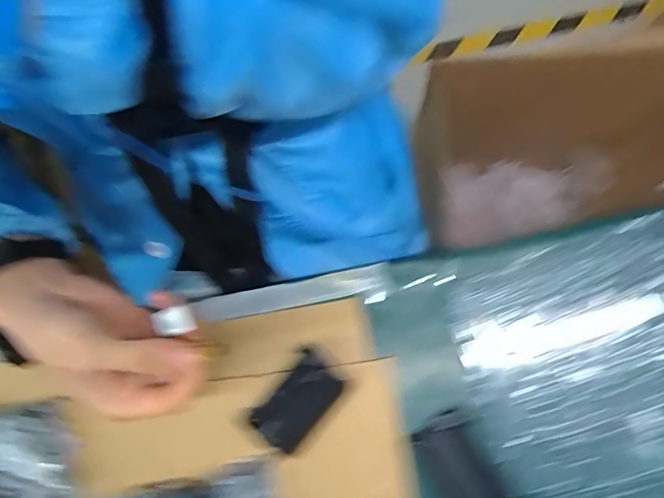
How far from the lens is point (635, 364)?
32.6 centimetres

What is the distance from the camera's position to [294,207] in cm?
46.3

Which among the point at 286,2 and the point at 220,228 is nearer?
the point at 286,2

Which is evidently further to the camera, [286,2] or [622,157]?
[622,157]

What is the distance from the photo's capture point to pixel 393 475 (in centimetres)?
31.9

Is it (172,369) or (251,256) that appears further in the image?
(251,256)

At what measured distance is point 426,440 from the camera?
32.3 cm

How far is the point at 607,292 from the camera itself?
1.087 ft

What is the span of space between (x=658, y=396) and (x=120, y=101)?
0.391m

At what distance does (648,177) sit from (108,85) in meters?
0.765

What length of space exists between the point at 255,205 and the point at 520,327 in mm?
263

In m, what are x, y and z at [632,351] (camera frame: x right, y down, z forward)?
(0.213, 0.073, 0.328)

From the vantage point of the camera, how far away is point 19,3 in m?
0.206

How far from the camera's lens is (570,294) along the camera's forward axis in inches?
13.20

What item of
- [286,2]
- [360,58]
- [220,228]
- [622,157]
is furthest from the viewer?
[622,157]

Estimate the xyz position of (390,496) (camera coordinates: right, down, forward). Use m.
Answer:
(0.040, 0.169, 0.315)

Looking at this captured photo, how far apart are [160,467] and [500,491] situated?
252 millimetres

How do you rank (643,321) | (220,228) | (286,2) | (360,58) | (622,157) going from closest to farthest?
1. (286,2)
2. (360,58)
3. (643,321)
4. (220,228)
5. (622,157)

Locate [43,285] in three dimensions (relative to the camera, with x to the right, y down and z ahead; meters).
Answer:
(-0.191, 0.024, 0.307)

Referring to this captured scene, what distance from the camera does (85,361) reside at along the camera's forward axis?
0.904 feet

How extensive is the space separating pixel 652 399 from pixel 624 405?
19 millimetres

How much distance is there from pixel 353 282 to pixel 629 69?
0.596m

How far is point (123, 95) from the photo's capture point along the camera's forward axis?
23.9 cm
